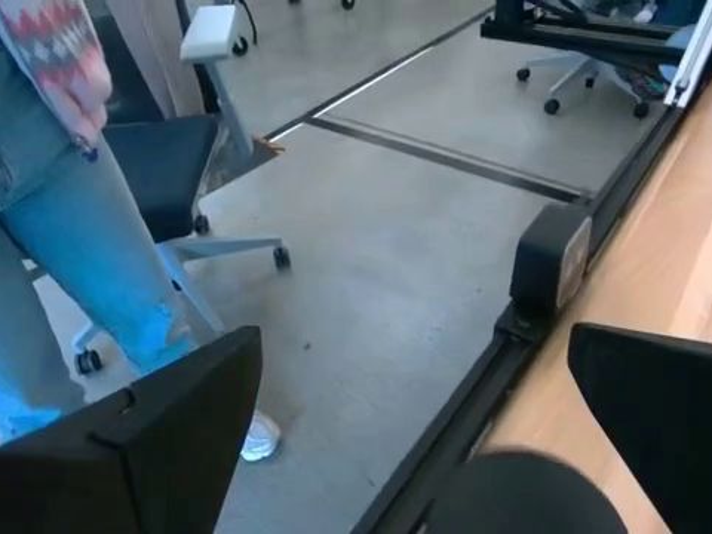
need distance pixel (x=677, y=166) to pixel (x=306, y=312)
(1) 1.13 meters
(2) 1.81 meters
-> (1)
Pixel (x=337, y=193) — depth?
(1) 3.18 meters
(2) 1.09 meters
(3) 1.86 meters
-> (3)
Between pixel (x=287, y=117) and pixel (x=306, y=312), which is further from where the shot was taken?
(1) pixel (x=287, y=117)
(2) pixel (x=306, y=312)
-> (1)
Of pixel (x=146, y=254) and pixel (x=251, y=205), which is a longer way from the camera?
(1) pixel (x=251, y=205)
(2) pixel (x=146, y=254)
-> (1)
Taking depth into account, what's the distance between pixel (x=251, y=205) and pixel (x=287, y=117)?
(1) 1.20 meters
(2) 0.45 meters
(3) 0.28 meters
(4) 0.74 meters
-> (4)
Pixel (x=386, y=70) is how far from the camera?
(1) 5.07 meters
(2) 2.76 meters
-> (2)
So how far away from us is pixel (x=677, y=166) in this picture?
(1) 0.38 meters
(2) 0.24 meters
-> (1)
how far is it pixel (x=337, y=193) to pixel (x=386, y=70)
(1) 1.26 meters
(2) 1.84 meters
(3) 2.70 meters
(4) 0.86 meters
-> (1)
